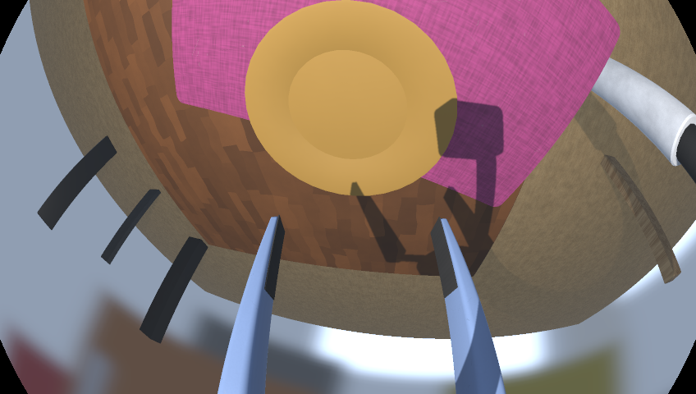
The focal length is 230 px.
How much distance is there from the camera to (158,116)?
0.25 m

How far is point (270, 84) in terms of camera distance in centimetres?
18.9

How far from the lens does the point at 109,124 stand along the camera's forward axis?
52.83 inches

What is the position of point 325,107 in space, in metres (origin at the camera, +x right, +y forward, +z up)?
(-0.021, 0.205, 0.082)

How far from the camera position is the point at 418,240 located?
32.3 centimetres

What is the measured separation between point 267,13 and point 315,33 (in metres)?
0.05

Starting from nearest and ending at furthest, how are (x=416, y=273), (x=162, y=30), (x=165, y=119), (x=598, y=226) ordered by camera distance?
(x=162, y=30), (x=165, y=119), (x=416, y=273), (x=598, y=226)

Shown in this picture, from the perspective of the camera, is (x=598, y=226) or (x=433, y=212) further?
(x=598, y=226)

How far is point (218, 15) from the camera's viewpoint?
14.9 cm

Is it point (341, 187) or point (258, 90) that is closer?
point (258, 90)

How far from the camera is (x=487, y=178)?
0.22 m

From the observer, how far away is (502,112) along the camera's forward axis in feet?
0.56

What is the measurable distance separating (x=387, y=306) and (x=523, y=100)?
2.84 meters

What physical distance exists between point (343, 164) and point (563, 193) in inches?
59.77

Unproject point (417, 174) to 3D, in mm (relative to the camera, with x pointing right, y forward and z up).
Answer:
(69, 224, 22)

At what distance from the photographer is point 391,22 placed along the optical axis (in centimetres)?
13.3

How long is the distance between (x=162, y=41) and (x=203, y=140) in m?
0.15
